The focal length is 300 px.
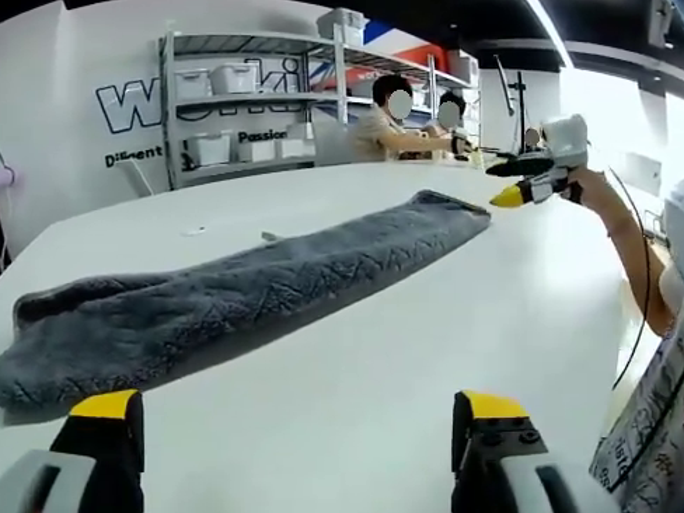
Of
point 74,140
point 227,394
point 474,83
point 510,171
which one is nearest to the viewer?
point 227,394

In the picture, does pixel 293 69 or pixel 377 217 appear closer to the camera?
pixel 377 217

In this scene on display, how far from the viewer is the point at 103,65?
4.856 feet

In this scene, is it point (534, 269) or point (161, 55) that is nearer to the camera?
point (534, 269)

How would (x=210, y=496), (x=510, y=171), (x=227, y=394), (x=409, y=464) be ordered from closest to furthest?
(x=210, y=496), (x=409, y=464), (x=227, y=394), (x=510, y=171)

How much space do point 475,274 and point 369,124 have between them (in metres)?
1.530

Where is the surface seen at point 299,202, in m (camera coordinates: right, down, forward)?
(-0.094, -0.120, 0.645)

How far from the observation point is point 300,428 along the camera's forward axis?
0.496ft

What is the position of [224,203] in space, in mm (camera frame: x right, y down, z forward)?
(-278, -127, 662)

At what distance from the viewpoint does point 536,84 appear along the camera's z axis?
4.235 metres

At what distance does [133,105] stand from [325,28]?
6.847 ft

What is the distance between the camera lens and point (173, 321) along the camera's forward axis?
190 mm

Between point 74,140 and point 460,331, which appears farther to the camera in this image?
point 74,140

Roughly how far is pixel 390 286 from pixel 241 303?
15.7 centimetres

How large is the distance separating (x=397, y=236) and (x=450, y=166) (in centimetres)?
120.7

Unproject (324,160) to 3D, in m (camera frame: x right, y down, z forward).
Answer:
(-0.115, -0.673, 2.004)

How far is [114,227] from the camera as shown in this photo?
0.539 metres

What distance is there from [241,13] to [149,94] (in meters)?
1.301

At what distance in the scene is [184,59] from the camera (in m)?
1.966

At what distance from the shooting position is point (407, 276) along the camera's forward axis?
1.063 feet

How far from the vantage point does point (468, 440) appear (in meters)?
0.077

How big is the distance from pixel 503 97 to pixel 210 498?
6645 millimetres

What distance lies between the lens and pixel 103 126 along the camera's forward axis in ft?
5.615
